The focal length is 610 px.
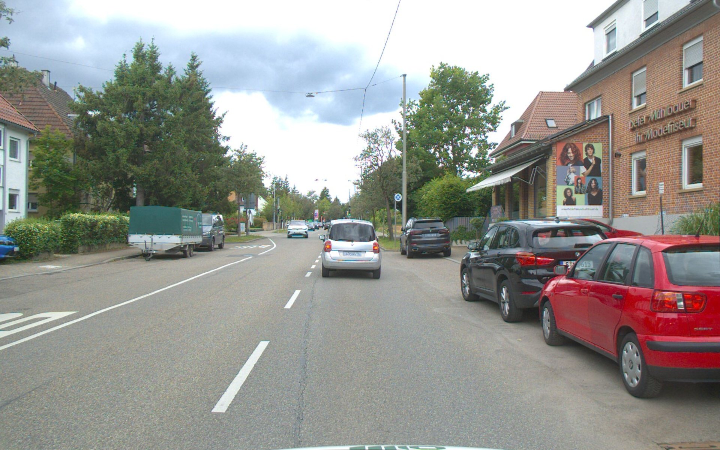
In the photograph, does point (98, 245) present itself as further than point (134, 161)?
No

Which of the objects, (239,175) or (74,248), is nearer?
(74,248)

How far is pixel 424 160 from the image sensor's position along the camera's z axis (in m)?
43.2

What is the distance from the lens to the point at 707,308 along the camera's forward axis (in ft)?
16.8

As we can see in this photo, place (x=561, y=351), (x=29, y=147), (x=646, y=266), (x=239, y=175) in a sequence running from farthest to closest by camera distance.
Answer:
1. (x=239, y=175)
2. (x=29, y=147)
3. (x=561, y=351)
4. (x=646, y=266)

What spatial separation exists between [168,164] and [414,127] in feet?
63.6

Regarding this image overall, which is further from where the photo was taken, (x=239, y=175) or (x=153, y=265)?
(x=239, y=175)

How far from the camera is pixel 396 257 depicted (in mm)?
27138

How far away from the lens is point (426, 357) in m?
6.92

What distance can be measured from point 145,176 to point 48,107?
1119 centimetres

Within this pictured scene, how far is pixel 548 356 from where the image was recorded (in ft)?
23.5

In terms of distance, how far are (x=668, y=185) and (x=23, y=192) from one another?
3359 cm

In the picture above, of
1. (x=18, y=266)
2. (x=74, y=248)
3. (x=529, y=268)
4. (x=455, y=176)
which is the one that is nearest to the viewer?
(x=529, y=268)

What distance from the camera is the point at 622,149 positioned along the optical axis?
24973 mm

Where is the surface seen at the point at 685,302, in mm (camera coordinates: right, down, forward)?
(2724, 656, 5157)

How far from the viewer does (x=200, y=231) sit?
28.6 metres

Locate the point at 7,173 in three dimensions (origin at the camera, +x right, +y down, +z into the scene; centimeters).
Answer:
(-1970, -252, 3331)

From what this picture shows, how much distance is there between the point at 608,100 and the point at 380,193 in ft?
77.5

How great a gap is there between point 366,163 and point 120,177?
58.8ft

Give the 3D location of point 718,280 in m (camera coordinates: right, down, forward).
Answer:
(3.66, 0.59, 6.30)

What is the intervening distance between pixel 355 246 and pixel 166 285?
4.82 meters

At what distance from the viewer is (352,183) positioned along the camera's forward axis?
54.9 m

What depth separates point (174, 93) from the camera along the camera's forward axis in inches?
1632
